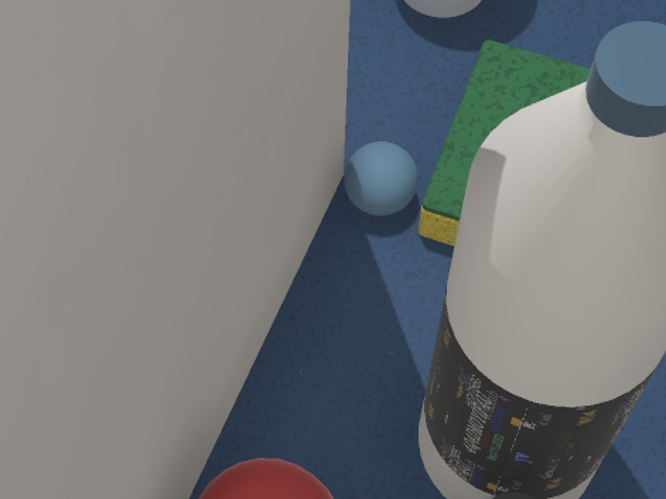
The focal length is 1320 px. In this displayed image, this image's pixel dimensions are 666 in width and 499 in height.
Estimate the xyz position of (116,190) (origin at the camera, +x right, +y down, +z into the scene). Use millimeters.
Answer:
(-64, -18, 389)

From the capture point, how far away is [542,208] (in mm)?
418

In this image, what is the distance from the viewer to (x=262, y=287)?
2.065ft

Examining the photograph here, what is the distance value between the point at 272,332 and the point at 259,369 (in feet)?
0.071

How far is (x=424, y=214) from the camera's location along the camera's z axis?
0.687 meters

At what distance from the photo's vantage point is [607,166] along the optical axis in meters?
0.400

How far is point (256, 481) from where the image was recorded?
57.9cm

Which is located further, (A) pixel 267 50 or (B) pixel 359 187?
(B) pixel 359 187

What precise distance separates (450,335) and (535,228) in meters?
0.106

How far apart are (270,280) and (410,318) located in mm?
85

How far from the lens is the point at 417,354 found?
676 mm

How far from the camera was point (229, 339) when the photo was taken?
1.976ft

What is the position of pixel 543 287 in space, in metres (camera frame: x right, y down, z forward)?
(0.068, 0.012, 0.429)

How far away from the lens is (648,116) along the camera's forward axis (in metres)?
0.379

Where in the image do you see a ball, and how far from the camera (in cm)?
(381, 178), 68.3 cm

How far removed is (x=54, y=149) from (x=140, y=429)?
0.652ft
